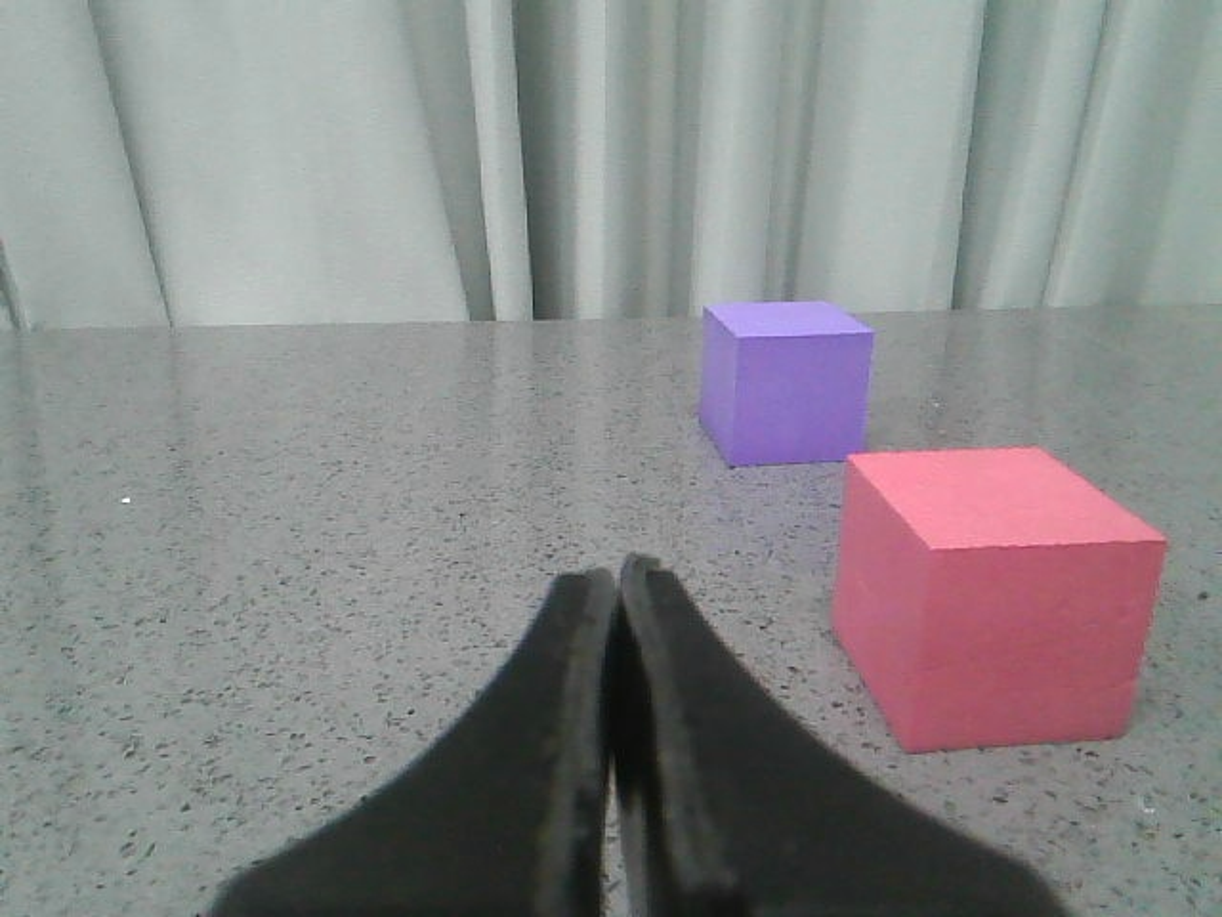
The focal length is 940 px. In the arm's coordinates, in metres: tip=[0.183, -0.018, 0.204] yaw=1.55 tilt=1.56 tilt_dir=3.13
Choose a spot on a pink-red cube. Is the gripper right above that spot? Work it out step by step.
Pink-red cube: at (999, 581)
Where the gripper would land: (608, 687)
Offset right in the image ≈ 0.097 m
Offset up in the image ≈ 0.104 m
Image right, in the arm's axes = (cos(yaw), sin(yaw)) = (cos(1.55), sin(1.55)) = (0.021, 1.000)
Image up, in the arm's axes = (-sin(yaw), cos(yaw)) = (-1.000, 0.021)
Move = offset right * image right + offset up * image up = 0.097 * (0.021, 1.000) + 0.104 * (-1.000, 0.021) = (-0.102, 0.099) m
New position = tip + move = (0.183, -0.018) + (-0.102, 0.099) = (0.081, 0.081) m
Distance to move = sqrt((-0.102)^2 + 0.099^2) = 0.142 m
Lined up (within 0.02 m)? 0.142 >= 0.02, so no
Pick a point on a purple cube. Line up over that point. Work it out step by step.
Purple cube: at (787, 363)
Where the gripper would land: (608, 687)
Offset right in the image ≈ 0.079 m
Offset up in the image ≈ 0.288 m
Image right, in the arm's axes = (cos(yaw), sin(yaw)) = (cos(1.55), sin(1.55)) = (0.021, 1.000)
Image up, in the arm's axes = (-sin(yaw), cos(yaw)) = (-1.000, 0.021)
Move = offset right * image right + offset up * image up = 0.079 * (0.021, 1.000) + 0.288 * (-1.000, 0.021) = (-0.286, 0.085) m
New position = tip + move = (0.183, -0.018) + (-0.286, 0.085) = (-0.103, 0.067) m
Distance to move = sqrt((-0.286)^2 + 0.085^2) = 0.298 m
Lined up before the move (within 0.02 m)? 0.298 >= 0.02, so no
